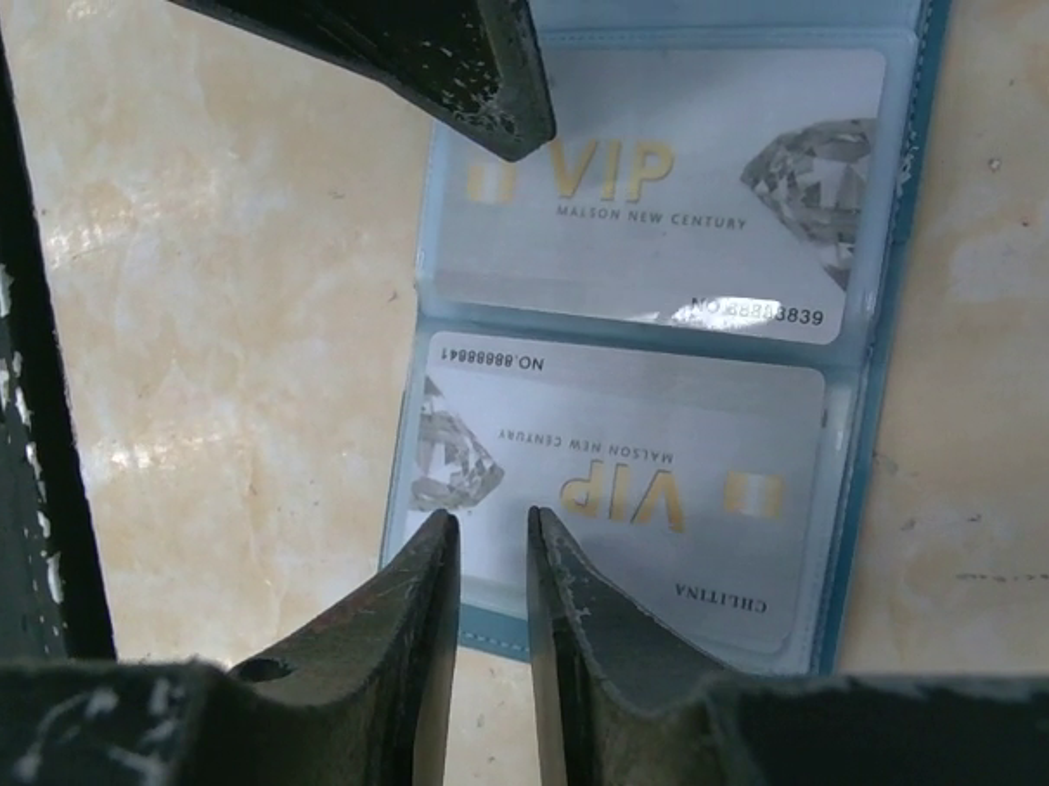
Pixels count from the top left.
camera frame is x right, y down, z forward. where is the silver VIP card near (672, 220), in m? 0.032, -0.040, 0.149
